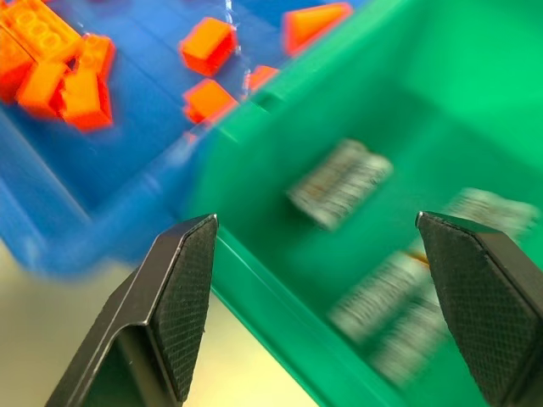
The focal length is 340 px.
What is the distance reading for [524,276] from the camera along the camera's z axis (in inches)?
2.42

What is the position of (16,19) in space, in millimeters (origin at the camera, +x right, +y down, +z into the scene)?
(-176, -130, 233)

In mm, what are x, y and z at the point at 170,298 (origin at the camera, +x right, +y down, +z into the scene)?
(-18, 18, 64)

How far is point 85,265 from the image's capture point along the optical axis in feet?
0.368

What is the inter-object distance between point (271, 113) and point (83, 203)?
0.431ft

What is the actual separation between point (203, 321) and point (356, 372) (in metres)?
0.054

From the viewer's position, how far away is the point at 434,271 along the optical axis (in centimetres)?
9.4

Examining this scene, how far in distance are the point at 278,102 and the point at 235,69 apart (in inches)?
5.13

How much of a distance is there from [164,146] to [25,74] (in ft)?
0.349

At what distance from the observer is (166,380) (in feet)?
0.211

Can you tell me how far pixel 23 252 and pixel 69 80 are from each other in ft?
0.483

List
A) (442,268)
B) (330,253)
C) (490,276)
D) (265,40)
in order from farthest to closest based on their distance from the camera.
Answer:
(265,40) → (330,253) → (442,268) → (490,276)

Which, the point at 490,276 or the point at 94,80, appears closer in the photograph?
the point at 490,276

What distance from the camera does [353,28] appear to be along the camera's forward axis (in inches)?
5.24

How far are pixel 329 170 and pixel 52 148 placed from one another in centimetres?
16.7

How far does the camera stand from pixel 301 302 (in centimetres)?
11.5

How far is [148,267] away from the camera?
67mm

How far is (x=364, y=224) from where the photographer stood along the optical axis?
0.185m

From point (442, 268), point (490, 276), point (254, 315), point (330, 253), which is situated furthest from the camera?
point (330, 253)

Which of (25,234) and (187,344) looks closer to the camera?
(187,344)

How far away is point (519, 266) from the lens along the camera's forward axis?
64 millimetres

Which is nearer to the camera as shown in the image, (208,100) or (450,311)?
(450,311)

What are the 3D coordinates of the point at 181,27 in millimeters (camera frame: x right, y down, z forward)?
(-65, -134, 252)
